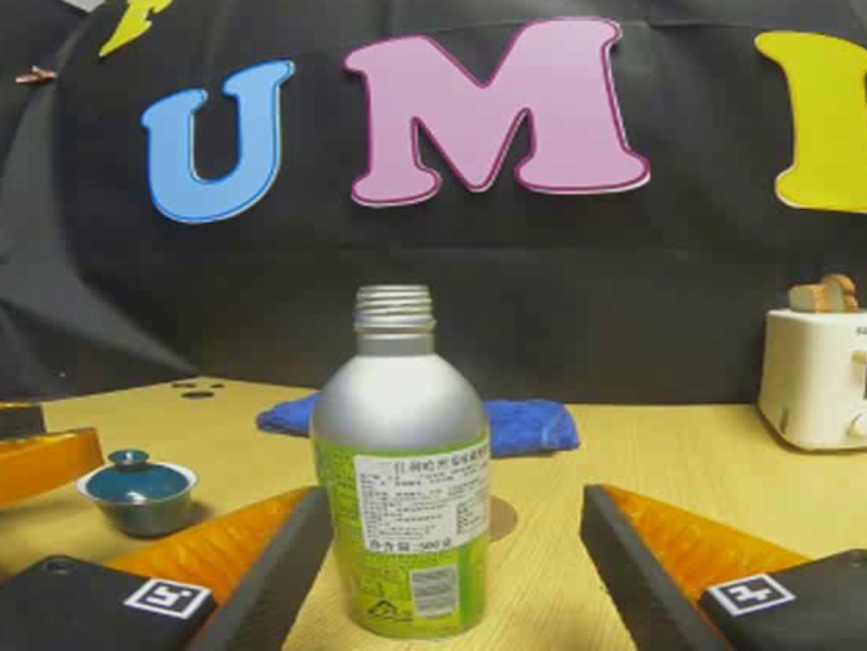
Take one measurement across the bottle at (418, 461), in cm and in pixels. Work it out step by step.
Real span ≈ 6.6 cm
Endpoints: (315, 461), (489, 461)
Span in pixels = 489 - 315 = 174 px
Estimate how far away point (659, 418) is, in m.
0.491
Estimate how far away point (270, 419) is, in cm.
49.1
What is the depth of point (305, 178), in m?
0.572
